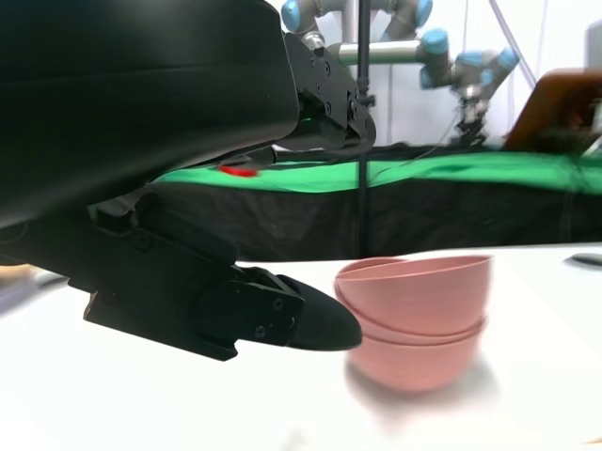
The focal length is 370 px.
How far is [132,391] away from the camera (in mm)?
282

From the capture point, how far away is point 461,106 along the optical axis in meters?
1.22

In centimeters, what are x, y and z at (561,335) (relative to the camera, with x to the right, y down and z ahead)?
(23.1, 10.0, 33.4)

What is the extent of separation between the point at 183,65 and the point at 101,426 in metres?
0.27

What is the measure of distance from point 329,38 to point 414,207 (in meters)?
1.22

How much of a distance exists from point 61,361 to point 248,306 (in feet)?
1.00

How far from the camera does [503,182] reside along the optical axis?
804 mm

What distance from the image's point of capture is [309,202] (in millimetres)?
844

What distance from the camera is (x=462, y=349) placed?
0.796 ft

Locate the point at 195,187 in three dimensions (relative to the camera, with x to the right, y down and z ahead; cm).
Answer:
(-25.4, -8.8, 85.5)

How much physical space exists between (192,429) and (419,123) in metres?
1.90

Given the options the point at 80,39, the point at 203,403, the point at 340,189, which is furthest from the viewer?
the point at 340,189

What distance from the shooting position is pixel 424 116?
1.89 m

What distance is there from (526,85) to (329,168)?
1233mm

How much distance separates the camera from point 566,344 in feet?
1.05

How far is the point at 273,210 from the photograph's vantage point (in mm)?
854

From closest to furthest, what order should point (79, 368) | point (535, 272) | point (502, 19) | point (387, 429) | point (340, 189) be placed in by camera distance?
point (387, 429) → point (79, 368) → point (535, 272) → point (340, 189) → point (502, 19)

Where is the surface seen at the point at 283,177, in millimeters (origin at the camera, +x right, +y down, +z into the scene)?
(-51, -112, 859)

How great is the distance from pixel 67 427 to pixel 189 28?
28.6 cm

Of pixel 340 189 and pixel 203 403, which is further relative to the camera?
pixel 340 189

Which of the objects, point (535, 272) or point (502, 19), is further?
point (502, 19)

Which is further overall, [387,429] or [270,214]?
[270,214]

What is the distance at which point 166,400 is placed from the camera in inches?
10.61
